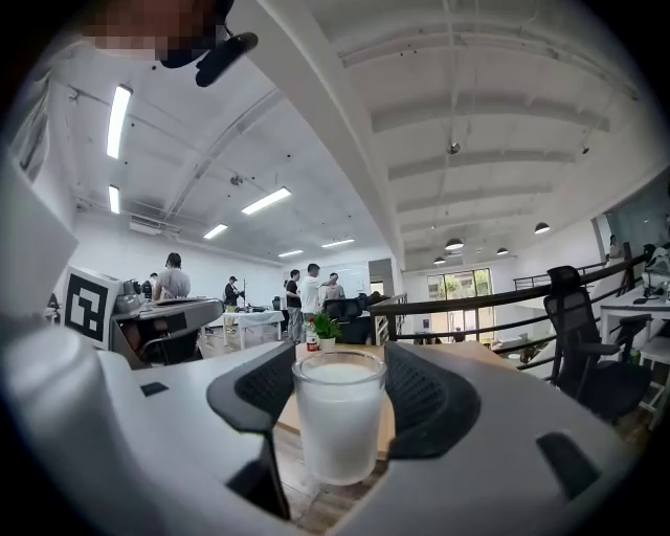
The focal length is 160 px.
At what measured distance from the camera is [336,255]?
658.1 cm

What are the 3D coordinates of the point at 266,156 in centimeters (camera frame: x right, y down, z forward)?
(-137.8, -208.7, 251.9)

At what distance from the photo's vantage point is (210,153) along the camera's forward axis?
1939 mm

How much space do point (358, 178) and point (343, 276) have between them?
5099 millimetres

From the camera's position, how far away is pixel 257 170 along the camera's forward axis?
110.92 inches

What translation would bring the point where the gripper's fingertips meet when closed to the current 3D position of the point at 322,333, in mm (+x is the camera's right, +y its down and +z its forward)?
(-91, 358, 821)

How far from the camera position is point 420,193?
13.015 ft

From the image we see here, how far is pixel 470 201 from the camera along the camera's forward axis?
3.805 m

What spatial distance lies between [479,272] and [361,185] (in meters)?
7.115

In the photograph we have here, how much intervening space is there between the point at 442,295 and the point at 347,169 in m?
6.826

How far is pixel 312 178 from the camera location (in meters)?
3.301

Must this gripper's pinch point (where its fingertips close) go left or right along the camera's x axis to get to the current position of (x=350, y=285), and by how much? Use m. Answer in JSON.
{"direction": "right", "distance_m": 0.443}

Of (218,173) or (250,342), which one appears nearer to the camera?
(218,173)

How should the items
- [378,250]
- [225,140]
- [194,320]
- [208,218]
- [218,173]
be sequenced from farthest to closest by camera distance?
[378,250] → [208,218] → [218,173] → [225,140] → [194,320]

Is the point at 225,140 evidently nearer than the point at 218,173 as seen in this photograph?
Yes

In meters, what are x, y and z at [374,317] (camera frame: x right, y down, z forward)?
(0.272, 0.397, 1.180)

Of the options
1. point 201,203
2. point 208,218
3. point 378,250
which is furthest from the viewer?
point 378,250

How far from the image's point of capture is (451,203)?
3.933 m

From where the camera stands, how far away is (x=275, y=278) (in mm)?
7197

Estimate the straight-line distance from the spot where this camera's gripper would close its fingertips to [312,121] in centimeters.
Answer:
118.8

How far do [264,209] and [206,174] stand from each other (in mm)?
1919

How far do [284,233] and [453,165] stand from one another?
19.520ft

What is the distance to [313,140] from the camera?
232.7cm

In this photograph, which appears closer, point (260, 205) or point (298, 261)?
point (260, 205)

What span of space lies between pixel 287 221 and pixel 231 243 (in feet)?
7.635

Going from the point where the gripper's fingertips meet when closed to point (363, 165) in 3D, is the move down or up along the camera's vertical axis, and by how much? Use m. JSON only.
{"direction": "up", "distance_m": 0.903}

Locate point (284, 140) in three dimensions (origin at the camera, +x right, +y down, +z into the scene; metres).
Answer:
(-0.944, -2.165, 2.246)
